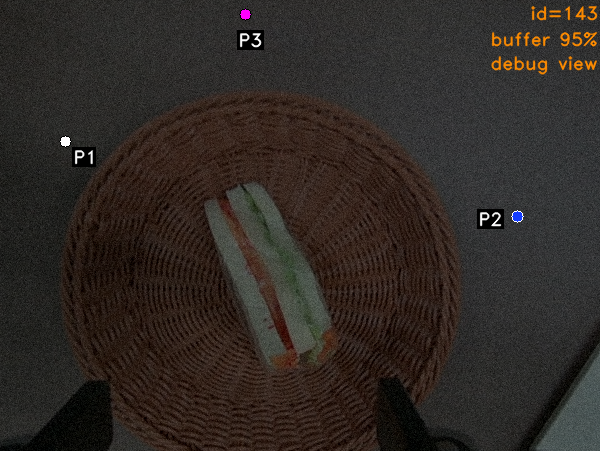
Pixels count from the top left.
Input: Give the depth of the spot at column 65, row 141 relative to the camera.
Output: Approximately 36.6 cm.
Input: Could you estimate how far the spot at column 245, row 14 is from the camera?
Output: Approximately 35.2 cm.
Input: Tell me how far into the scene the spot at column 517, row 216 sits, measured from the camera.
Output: Approximately 37.9 cm.
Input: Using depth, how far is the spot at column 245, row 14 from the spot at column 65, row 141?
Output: Approximately 17.5 cm.
